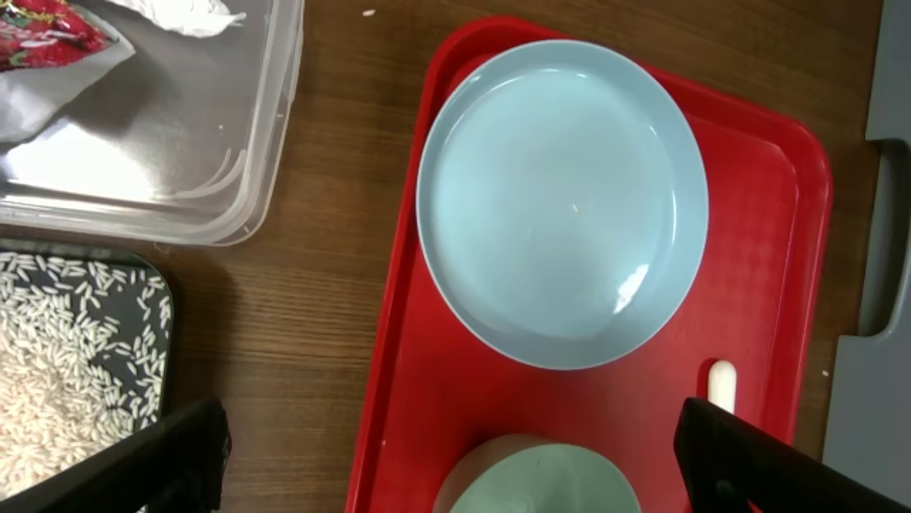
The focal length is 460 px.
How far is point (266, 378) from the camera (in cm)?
23.8
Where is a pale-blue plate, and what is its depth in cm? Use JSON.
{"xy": [561, 200], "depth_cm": 27.7}
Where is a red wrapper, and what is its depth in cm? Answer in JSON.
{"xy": [51, 29], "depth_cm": 17.8}
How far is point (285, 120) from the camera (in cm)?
23.6
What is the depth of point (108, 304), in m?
0.215
